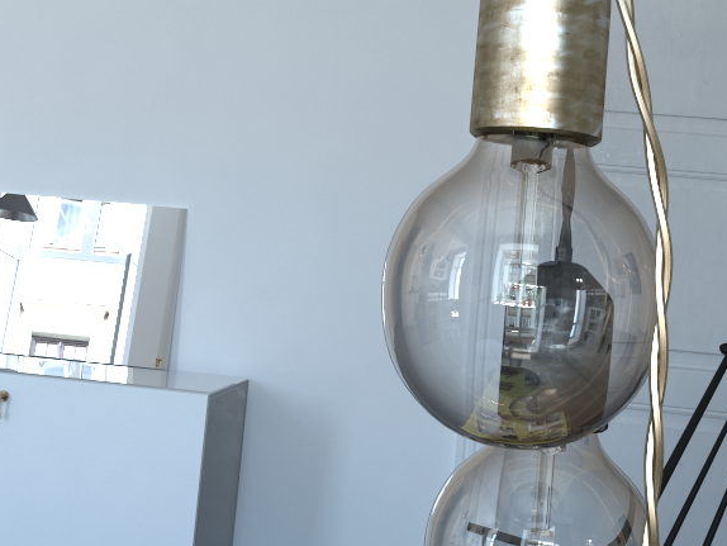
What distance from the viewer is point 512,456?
35 cm

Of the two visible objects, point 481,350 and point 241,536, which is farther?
point 241,536

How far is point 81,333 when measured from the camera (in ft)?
11.5

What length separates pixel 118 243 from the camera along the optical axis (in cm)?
352

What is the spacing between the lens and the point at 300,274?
11.4 feet

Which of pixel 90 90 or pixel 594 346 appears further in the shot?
pixel 90 90

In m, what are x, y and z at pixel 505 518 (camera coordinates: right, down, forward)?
(0.04, 0.07, 0.34)

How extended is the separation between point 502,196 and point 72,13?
354 centimetres

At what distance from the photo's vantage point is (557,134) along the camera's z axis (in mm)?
285

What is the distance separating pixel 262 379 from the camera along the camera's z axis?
11.4 ft

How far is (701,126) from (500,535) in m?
3.30

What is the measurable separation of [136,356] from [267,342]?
409 millimetres

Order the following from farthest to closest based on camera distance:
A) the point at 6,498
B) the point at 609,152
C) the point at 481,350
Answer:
the point at 609,152
the point at 6,498
the point at 481,350

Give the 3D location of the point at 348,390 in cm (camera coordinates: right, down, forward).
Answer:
(-5, 36, 346)

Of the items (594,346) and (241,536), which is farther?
(241,536)

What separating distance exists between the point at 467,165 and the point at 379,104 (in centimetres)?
322

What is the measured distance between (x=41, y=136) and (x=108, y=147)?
9.0 inches

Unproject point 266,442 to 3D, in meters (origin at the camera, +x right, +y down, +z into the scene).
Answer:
(-0.30, 0.52, 3.48)

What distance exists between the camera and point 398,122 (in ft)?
11.4

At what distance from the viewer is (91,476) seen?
9.70 ft

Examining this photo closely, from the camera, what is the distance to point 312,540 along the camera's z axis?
3463 mm

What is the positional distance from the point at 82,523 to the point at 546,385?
287 centimetres

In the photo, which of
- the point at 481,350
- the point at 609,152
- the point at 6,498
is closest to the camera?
the point at 481,350
